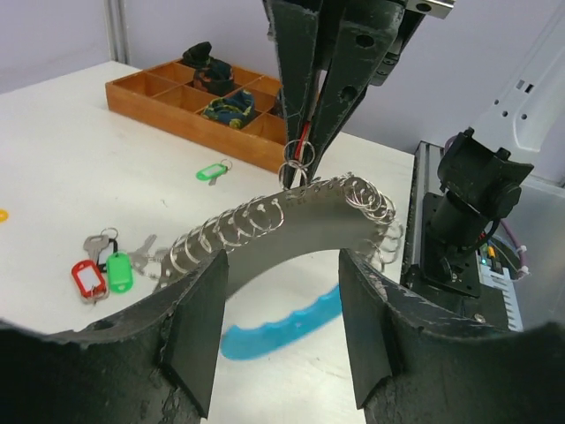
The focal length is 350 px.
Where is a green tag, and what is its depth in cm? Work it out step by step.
Position in the image: (118, 265)
Edge pixels: (107, 275), (131, 270)
Span in pixels = sqrt((131 - 107)^2 + (275 - 270)^2) = 25 px
Actual span: about 2.3 cm
Distance = focal length * actual span / span in pixels = 350 * 2.3 / 25 = 32.2 cm
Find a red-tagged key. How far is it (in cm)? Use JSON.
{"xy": [91, 283], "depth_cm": 32.7}
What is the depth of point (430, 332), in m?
0.063
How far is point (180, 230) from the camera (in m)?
0.409
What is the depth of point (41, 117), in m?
0.544
